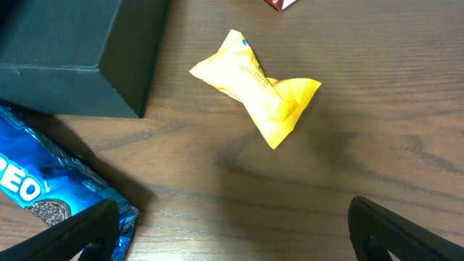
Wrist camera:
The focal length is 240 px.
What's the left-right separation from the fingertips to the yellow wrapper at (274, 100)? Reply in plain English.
About 3.4 centimeters right, I think.

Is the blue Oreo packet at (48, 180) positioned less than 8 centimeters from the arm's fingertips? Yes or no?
no

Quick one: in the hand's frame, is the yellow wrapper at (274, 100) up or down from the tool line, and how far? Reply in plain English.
Target offset 1.5 centimeters up.

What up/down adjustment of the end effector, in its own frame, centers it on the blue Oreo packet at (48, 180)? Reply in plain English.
Move 3.0 centimeters down.

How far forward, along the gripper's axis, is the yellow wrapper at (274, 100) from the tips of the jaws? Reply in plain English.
10.6 centimeters ahead.

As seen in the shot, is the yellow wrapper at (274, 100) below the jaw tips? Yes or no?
No.

